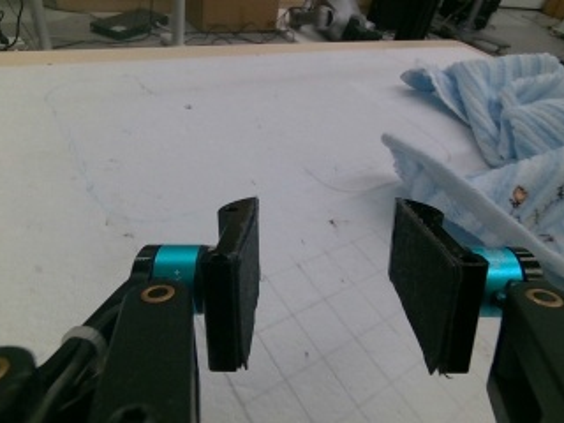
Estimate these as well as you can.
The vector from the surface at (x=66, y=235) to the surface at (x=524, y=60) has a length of 44 centimetres.
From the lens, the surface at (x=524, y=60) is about 38 centimetres away.
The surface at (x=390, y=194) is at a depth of 27 centimetres.
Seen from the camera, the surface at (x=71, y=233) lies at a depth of 19 centimetres.
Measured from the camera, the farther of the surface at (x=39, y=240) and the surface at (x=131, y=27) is the surface at (x=131, y=27).
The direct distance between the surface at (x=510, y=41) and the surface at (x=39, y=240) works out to 413 centimetres.
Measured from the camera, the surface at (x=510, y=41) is 335 centimetres away.
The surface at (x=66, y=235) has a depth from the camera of 19 centimetres.
